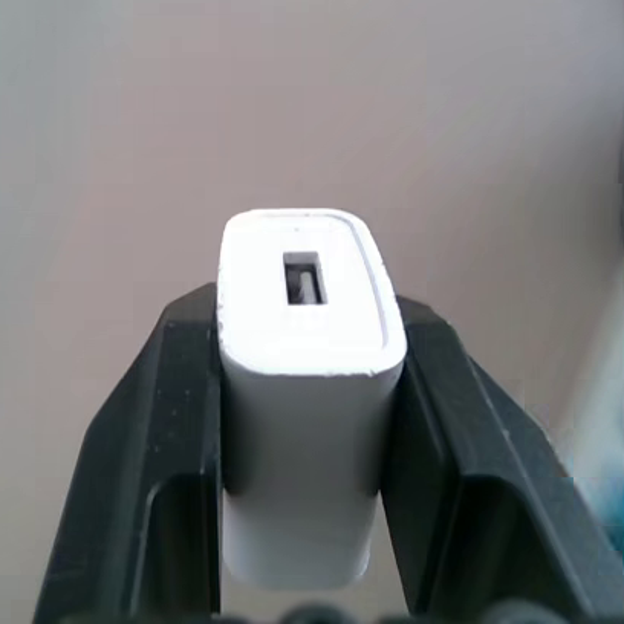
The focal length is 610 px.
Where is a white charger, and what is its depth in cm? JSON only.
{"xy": [306, 378], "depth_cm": 6.8}
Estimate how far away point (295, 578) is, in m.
0.089
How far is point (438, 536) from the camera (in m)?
0.063
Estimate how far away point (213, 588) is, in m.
0.066
